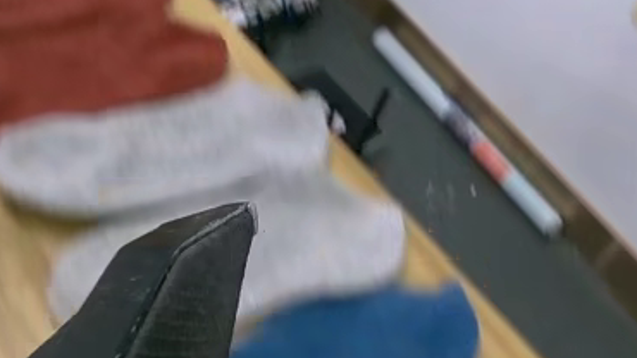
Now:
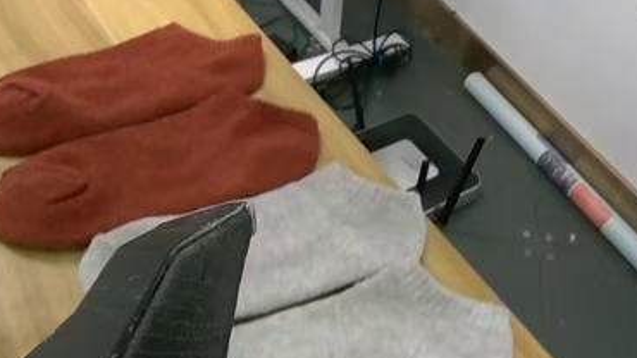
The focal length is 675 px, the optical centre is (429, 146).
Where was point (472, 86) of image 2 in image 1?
[381, 45]
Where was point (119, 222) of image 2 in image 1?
[25, 119]
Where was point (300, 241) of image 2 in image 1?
[207, 145]
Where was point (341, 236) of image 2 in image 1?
[248, 142]
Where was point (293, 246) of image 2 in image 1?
[200, 146]
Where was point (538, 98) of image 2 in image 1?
[443, 57]
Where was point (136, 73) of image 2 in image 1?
out of view
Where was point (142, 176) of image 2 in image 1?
[48, 80]
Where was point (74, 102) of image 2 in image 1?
out of view
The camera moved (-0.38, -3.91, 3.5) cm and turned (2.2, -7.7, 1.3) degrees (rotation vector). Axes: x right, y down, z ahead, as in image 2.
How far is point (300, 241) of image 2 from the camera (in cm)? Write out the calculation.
In image 1: (207, 145)
Lens distortion: small
Corrected for the turn = (207, 145) rotated by (-2.2, 7.7, -1.3) degrees = (304, 174)
Shift in y = 174 - 241 = -67 px
Pixels from centre = 174 - 146 = 28 px
Depth = (focal length × move down - pixels from centre × move ahead) / shift = (675 × (-3.91) - 28 × 3.5) / (-67) = (-2639.25 - 98) / (-67) = -2737.25 / (-67) = 40.9 cm
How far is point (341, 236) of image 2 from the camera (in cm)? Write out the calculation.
In image 1: (248, 142)
Lens distortion: small
Corrected for the turn = (248, 142) rotated by (-2.2, 7.7, -1.3) degrees = (343, 171)
Shift in y = 171 - 236 = -65 px
Pixels from centre = 171 - 146 = 25 px
Depth = (focal length × move down - pixels from centre × move ahead) / shift = (675 × (-3.91) - 25 × 3.5) / (-65) = (-2639.25 - 87.5) / (-65) = -2726.75 / (-65) = 42.0 cm
